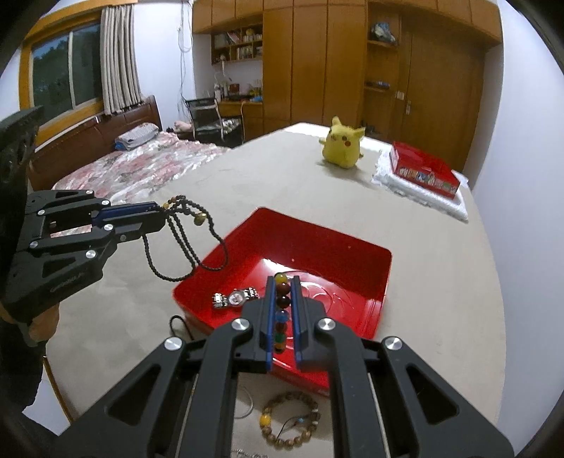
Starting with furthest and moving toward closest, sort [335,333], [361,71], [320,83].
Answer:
[320,83], [361,71], [335,333]

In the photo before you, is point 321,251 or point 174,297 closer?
point 174,297

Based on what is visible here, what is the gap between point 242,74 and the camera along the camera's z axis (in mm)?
2569

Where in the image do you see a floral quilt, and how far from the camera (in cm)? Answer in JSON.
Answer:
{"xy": [148, 166], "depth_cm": 153.6}

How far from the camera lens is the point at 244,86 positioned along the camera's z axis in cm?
268.6

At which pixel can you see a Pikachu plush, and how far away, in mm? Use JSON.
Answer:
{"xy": [342, 143], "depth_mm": 619}

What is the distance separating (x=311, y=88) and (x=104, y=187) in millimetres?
2122

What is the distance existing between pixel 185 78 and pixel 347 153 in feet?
9.690

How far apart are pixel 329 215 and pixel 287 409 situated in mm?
399

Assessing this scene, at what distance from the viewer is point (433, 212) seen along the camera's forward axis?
520 millimetres

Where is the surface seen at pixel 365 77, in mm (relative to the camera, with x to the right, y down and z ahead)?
(800, -1490, 1601)

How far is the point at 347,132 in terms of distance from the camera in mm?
608

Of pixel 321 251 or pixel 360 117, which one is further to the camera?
pixel 360 117

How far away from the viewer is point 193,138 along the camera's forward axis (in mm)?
2294

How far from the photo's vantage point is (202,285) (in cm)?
30.9

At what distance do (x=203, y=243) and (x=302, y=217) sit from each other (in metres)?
0.219

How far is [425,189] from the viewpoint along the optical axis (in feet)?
1.920

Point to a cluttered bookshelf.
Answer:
(237, 46)

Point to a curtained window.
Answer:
(63, 70)

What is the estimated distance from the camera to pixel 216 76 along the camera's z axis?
2.555 m

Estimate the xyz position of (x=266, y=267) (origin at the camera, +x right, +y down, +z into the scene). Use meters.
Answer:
(-0.029, 0.063, 0.374)

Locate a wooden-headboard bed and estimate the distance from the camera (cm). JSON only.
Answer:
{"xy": [116, 155], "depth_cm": 161.0}
